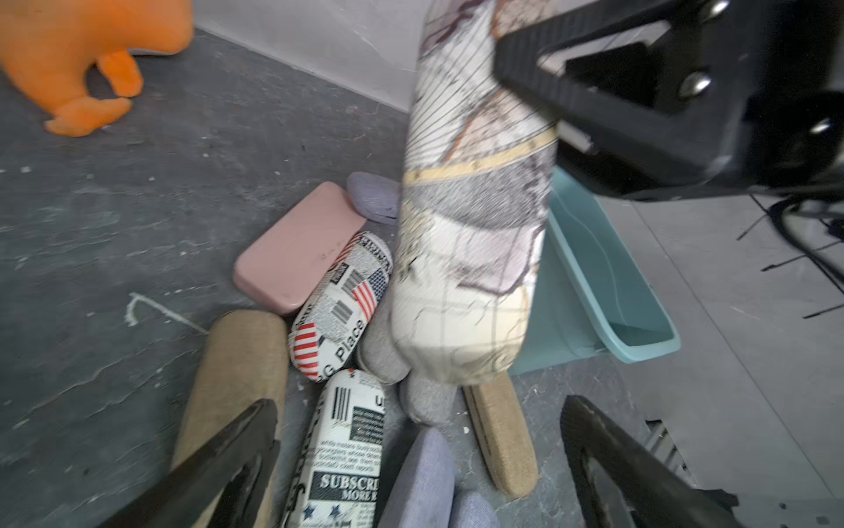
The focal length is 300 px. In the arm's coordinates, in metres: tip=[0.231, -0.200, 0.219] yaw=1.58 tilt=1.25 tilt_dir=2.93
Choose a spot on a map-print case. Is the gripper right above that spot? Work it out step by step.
Map-print case: pixel (475, 229)
Spot straight below the gripper: (268, 481)
Offset right in the picture ≈ 0.004 m
Offset up in the picture ≈ 0.055 m
Picture right, in the arm's axes = (cos(yaw), sin(yaw)) = (cos(1.58), sin(1.58)) = (-0.009, 1.000)
Picture up, in the arm's axes = (-sin(yaw), cos(yaw)) = (-1.000, -0.009)
Move = offset right · picture right + offset up · picture up = 0.004 · (-0.009, 1.000) + 0.055 · (-1.000, -0.009) = (-0.055, 0.004) m
Target = tip + move = (0.231, -0.200) + (-0.055, 0.004) = (0.176, -0.196) m
Length of the move = √((-0.055)² + 0.004²) = 0.055 m
Lined up (within 0.02 m)? 0.055 ≥ 0.02, so no
